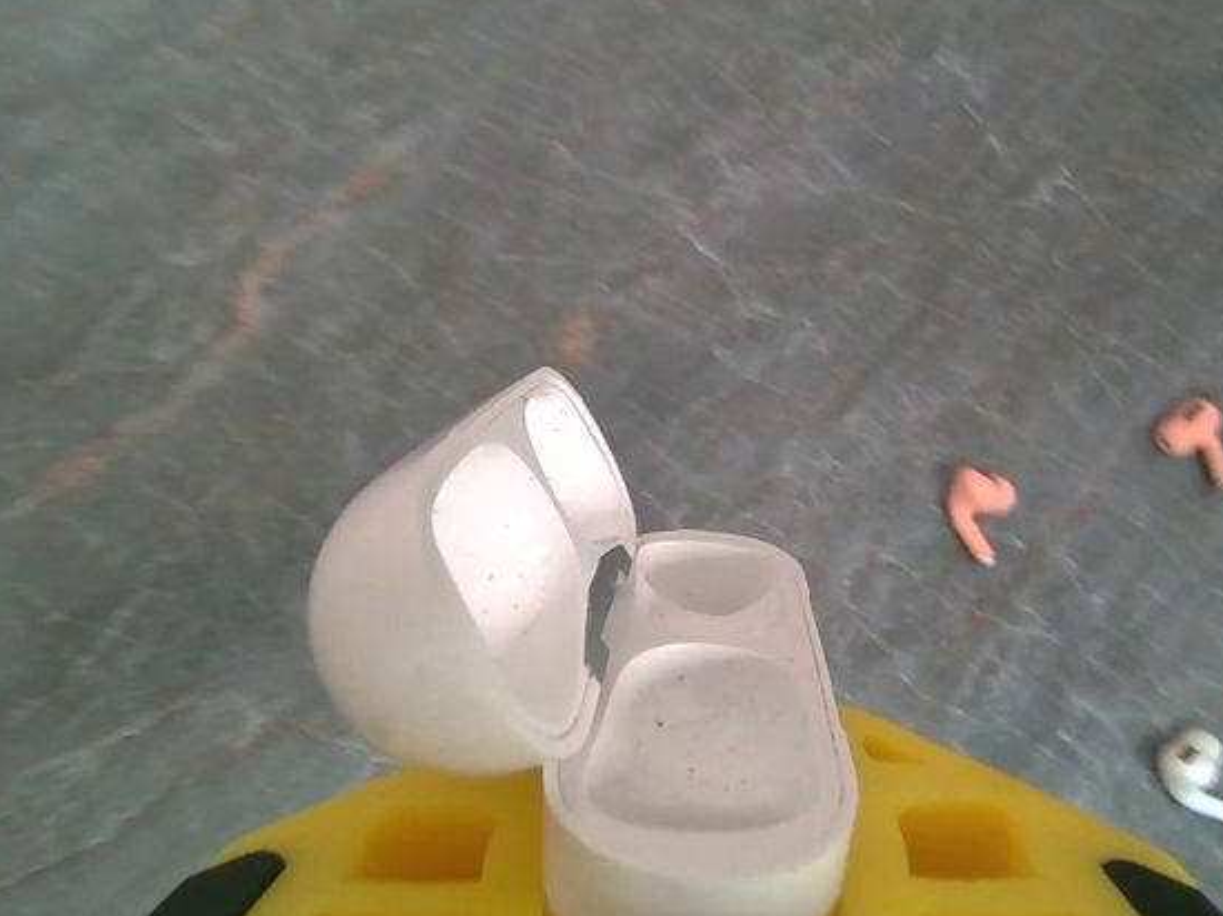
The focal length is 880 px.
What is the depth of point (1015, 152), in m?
0.36
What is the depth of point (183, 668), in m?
0.26
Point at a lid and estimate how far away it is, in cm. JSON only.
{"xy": [436, 674], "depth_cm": 4.9}
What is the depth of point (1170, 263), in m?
0.35
